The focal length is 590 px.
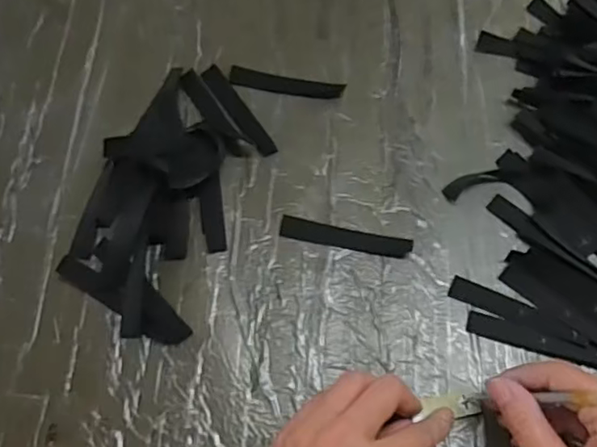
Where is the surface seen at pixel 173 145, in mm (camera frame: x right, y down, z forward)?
(-92, -57, 434)

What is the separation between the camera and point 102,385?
373 mm

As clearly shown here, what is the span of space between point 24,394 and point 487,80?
0.396 m

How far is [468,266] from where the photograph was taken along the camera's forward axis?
398 millimetres

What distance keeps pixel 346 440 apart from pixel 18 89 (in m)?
0.366

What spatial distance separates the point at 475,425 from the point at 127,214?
267mm

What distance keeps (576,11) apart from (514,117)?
104 mm

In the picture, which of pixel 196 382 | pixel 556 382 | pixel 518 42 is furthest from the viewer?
pixel 518 42

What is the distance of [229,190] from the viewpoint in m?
0.426

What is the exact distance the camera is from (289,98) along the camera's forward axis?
45.7 centimetres

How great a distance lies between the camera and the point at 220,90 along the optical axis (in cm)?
45.9

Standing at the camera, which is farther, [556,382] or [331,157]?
[331,157]

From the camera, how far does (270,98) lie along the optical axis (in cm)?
45.7

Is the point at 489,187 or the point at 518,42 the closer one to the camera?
the point at 489,187

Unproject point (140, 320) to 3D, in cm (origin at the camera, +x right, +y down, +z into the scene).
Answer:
(-10.3, 6.4, 38.8)

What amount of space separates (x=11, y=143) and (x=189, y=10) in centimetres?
17.8

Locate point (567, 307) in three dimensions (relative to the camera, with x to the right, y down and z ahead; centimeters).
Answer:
(17.6, 5.5, 38.2)

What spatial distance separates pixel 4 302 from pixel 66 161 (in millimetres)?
110

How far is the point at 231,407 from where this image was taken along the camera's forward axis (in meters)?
0.365

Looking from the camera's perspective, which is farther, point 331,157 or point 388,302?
point 331,157

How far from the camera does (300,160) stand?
17.12 inches

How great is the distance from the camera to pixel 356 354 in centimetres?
37.8

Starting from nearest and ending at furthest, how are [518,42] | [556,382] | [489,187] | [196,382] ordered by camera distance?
[556,382] → [196,382] → [489,187] → [518,42]
